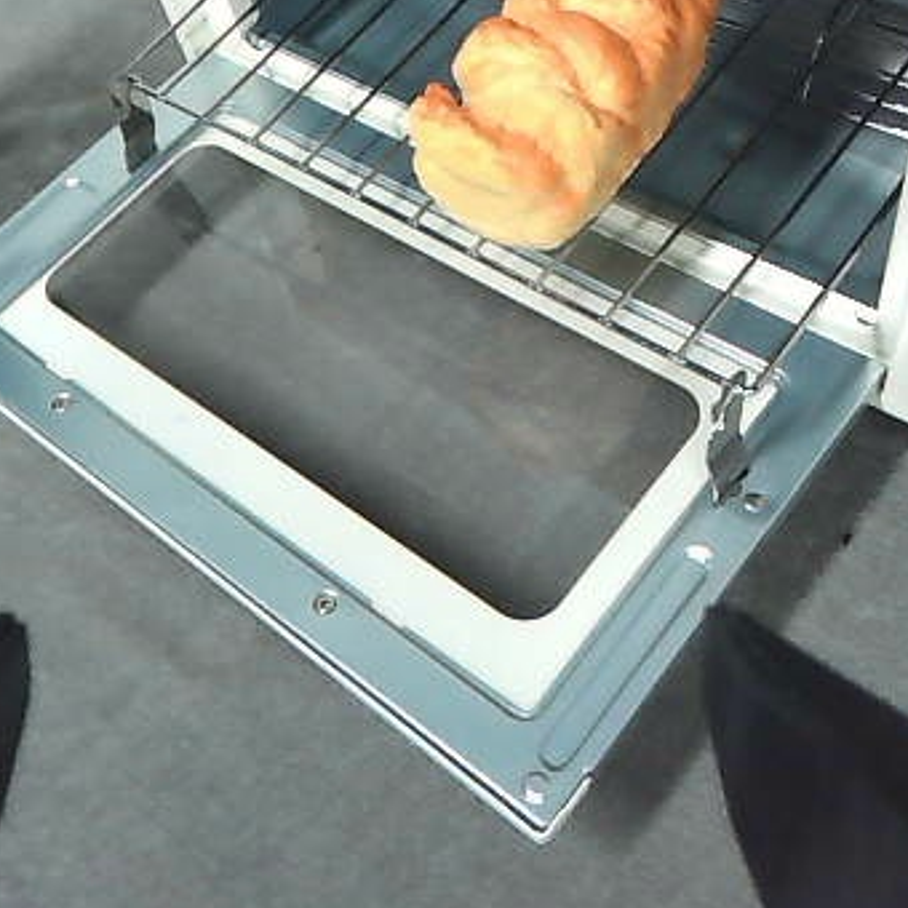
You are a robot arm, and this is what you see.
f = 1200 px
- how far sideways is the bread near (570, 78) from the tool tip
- Right: 6 cm.
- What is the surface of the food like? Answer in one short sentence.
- It has a lumpy, folded golden-brown crust.
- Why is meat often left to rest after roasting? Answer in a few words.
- To help it keep its juices
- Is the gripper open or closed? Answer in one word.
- Open
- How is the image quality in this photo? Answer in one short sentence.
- The picture is bright enough to see clearly but looks a little soft and grainy.
